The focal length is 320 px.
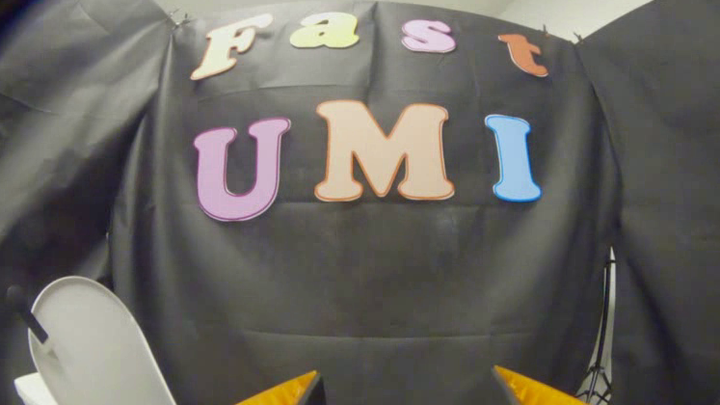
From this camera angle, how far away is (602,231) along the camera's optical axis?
0.795 m

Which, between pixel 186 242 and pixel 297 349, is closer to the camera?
pixel 297 349

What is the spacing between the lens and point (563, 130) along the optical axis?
89.2cm

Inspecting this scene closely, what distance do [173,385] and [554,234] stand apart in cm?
123.6

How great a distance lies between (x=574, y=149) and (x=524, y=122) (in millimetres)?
196

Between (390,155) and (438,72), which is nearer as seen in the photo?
(390,155)

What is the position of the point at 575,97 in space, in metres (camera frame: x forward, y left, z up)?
(0.943, -0.781, 0.506)

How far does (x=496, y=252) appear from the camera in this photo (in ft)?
2.538

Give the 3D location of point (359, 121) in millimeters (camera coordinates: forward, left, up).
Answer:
(859, 8, 262)

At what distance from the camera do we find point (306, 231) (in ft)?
2.602

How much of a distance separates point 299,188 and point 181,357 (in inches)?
25.54

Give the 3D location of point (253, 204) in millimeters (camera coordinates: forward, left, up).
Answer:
(818, 284, 1)

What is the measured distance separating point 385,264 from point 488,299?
289 millimetres

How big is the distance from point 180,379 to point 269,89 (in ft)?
3.349

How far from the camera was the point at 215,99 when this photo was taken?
914mm

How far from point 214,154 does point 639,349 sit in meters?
1.451

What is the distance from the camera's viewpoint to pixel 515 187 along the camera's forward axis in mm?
822

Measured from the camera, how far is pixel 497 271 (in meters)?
0.752

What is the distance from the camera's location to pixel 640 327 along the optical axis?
1.950 ft

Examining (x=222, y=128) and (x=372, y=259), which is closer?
(x=372, y=259)

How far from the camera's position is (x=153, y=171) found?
34.03 inches
